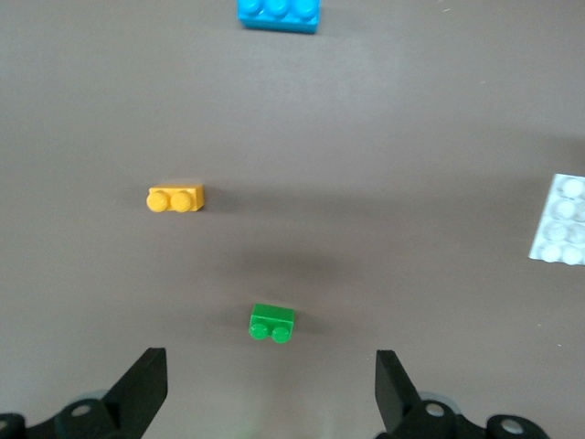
[INFO] the green two-stud brick measured width: 0.065 m
[INFO] the yellow block distance from viewpoint: 0.459 m
[INFO] the green two-stud brick distance from viewpoint: 0.520 m
